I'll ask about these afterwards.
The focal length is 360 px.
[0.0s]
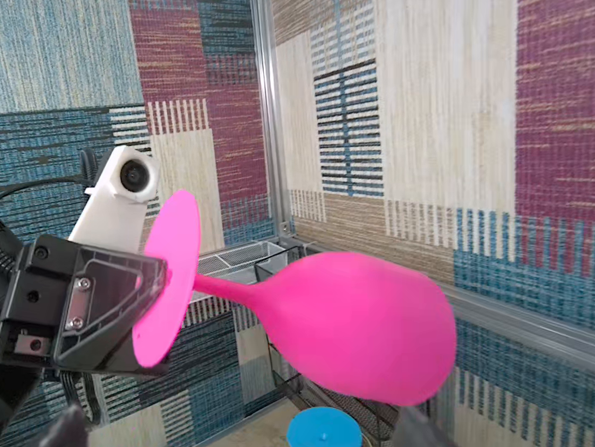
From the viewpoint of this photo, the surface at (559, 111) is 452 mm away.
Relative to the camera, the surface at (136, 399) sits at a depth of 764 mm.
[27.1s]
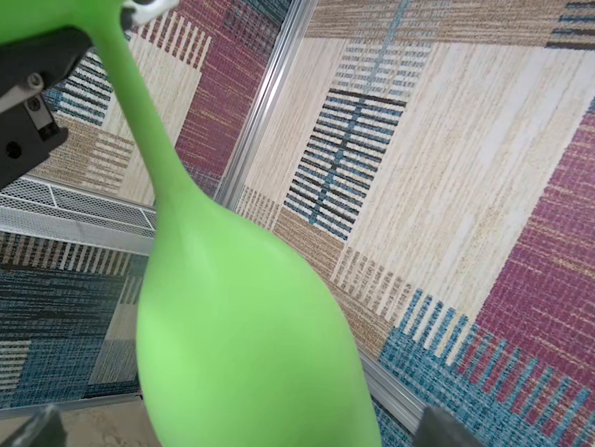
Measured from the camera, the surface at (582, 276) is 425 mm away.
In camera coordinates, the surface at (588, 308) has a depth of 419 mm.
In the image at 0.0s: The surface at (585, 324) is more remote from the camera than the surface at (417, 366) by 277 mm.
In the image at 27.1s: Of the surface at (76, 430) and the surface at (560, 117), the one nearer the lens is the surface at (560, 117).
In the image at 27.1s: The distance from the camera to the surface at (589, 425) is 408 mm.
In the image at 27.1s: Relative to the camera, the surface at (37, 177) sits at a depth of 530 mm.
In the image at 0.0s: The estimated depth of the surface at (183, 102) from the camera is 740 mm.
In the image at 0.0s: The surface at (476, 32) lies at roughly 492 mm from the camera.
